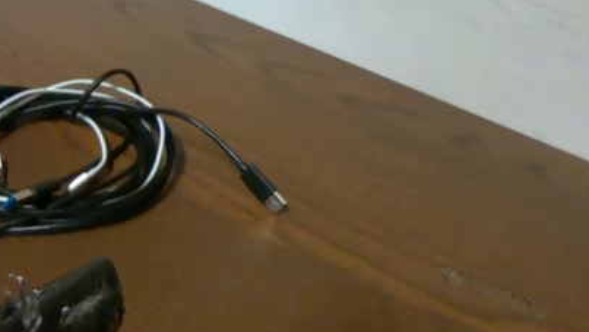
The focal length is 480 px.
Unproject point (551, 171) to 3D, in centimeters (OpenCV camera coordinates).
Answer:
(29.4, 0.8, 51.1)

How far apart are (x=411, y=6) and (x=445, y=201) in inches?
10.43

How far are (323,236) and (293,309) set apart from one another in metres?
0.070

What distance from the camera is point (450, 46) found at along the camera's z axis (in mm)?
561

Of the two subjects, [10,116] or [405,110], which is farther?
[405,110]

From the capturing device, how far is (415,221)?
390 millimetres

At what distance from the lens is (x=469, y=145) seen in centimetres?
51.7

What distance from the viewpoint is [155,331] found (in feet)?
0.894

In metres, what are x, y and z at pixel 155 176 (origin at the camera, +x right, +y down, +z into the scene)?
(-0.095, 0.006, 0.347)

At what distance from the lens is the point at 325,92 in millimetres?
539

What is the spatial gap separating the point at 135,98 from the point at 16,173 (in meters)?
0.099

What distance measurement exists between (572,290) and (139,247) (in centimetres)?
32.5

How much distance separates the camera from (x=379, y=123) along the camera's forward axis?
1.676 feet

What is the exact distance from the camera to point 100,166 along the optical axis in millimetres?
345

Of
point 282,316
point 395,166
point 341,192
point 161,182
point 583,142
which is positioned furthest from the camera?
point 583,142

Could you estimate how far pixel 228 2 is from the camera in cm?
65.4

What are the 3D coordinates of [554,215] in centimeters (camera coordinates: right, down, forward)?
(25.6, 5.0, 44.2)

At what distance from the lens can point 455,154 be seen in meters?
0.494

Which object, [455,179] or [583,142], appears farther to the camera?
[583,142]

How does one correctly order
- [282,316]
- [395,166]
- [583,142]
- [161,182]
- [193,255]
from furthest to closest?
[583,142] > [395,166] > [161,182] > [193,255] > [282,316]

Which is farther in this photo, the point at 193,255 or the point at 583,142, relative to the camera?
the point at 583,142

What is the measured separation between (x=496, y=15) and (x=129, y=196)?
441mm

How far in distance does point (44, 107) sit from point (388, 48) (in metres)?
0.390
